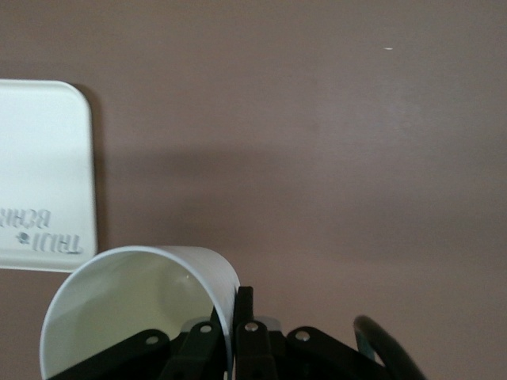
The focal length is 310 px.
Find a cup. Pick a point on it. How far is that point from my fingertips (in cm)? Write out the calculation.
Where the fingertips would meet: at (235, 302), depth ≈ 16.4 cm
Cup: at (132, 289), depth ≈ 18.1 cm
Forward = object depth - fingertip depth = 18.1 - 16.4 = 1.7 cm
Right of the fingertips ≈ -6.2 cm
Down from the fingertips ≈ -0.2 cm
Distance = √(forward² + right² + down²) = √(1.7² + (-6.2)² + (-0.2)²) = 6.4 cm
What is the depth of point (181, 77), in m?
0.333
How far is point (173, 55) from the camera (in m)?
0.329
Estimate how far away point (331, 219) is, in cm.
34.6
